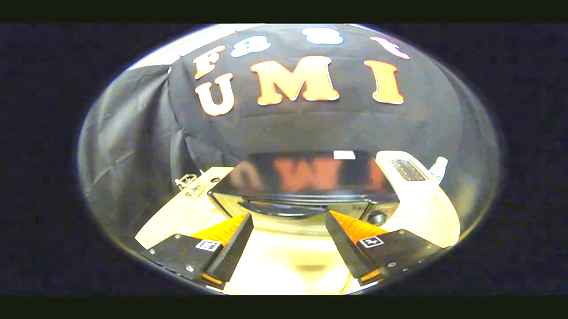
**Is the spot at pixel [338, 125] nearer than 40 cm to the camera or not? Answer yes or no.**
no

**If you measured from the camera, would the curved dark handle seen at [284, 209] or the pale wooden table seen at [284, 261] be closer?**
curved dark handle

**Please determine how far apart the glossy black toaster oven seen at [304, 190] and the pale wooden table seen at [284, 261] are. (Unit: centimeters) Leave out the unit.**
21.1

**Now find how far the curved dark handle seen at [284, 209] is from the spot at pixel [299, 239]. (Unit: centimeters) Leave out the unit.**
16.7

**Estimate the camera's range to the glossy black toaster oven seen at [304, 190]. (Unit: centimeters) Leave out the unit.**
24.9

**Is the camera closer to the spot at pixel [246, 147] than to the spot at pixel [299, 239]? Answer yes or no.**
no

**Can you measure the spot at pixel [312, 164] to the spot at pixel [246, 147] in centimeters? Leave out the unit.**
58.6

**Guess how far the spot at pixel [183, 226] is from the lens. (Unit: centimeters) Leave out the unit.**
38.8

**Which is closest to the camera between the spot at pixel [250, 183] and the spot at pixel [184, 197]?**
spot at pixel [250, 183]

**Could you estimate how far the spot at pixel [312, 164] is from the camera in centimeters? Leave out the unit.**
33.6

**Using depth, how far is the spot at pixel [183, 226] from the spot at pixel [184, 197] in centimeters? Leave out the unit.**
22.6

